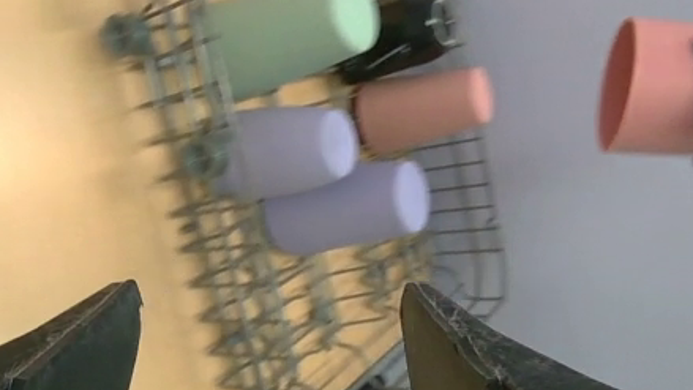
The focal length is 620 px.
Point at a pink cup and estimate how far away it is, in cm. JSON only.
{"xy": [401, 114], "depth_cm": 66.3}
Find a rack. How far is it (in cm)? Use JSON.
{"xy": [264, 348], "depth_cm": 55.9}
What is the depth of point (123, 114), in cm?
45.4
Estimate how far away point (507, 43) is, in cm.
73.5
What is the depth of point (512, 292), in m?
0.814
